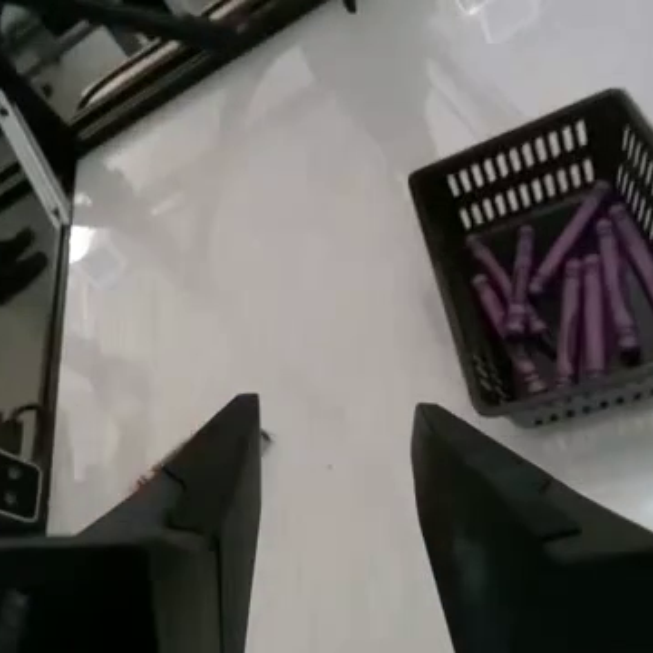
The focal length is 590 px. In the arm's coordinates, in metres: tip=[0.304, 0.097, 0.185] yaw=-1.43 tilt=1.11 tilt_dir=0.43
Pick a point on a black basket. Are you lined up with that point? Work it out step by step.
Black basket: pixel (604, 254)
Going straight down, the gripper lands at: (537, 627)
Gap right in the picture ≈ 0.078 m
Gap up in the picture ≈ 0.161 m
Picture right, in the arm's axes = (cos(yaw), sin(yaw)) = (cos(-1.43), sin(-1.43)) = (0.140, -0.990)
Picture up, in the arm's axes = (-sin(yaw), cos(yaw)) = (0.990, 0.140)
Move = gap right × picture right + gap up × picture up = 0.078 × (0.140, -0.990) + 0.161 × (0.990, 0.140) = (0.170, -0.055) m
Goal = tip + move = (0.304, 0.097) + (0.170, -0.055) = (0.474, 0.042) m
Length of the move = √(0.170² + (-0.055)²) = 0.179 m
Lined up (within 0.02 m)? 0.179 ≥ 0.02, so no
